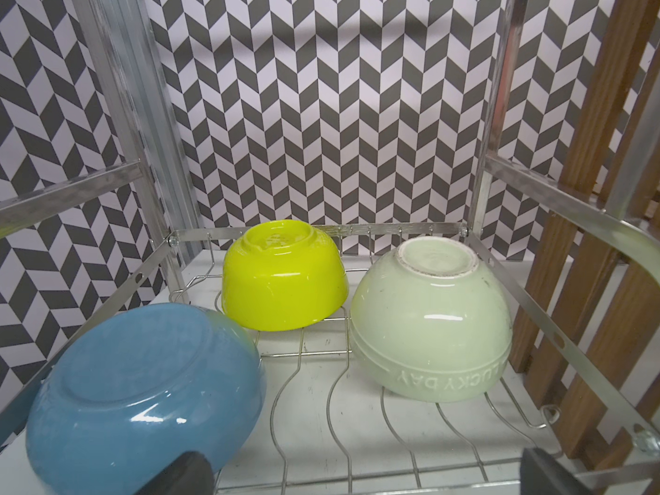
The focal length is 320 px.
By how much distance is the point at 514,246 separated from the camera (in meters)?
0.474

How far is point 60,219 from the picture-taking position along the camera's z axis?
1.046 feet

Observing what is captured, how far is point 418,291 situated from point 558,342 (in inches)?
3.88

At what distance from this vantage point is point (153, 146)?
1.375ft

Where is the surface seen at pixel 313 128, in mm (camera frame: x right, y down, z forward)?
(-20, -142, 422)

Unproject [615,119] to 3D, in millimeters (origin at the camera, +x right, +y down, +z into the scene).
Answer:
(162, -68, 182)

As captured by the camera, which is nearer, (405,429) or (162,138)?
(405,429)

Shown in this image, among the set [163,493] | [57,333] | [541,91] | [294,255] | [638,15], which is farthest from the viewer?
[541,91]

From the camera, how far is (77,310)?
0.328 metres

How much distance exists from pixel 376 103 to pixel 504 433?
352 millimetres

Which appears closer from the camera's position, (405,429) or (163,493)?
(163,493)

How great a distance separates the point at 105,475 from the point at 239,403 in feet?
0.208

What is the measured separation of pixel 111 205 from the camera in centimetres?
37.4

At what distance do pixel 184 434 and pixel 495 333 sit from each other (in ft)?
0.585

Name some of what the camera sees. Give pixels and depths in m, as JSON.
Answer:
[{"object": "blue bowl", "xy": [142, 396], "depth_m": 0.151}, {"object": "lime bowl", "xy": [282, 279], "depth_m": 0.253}, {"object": "pale green bowl", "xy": [431, 319], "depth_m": 0.186}]

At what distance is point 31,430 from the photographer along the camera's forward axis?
0.155 meters

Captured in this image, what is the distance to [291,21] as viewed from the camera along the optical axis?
1.235 ft

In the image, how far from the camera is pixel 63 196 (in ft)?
0.710
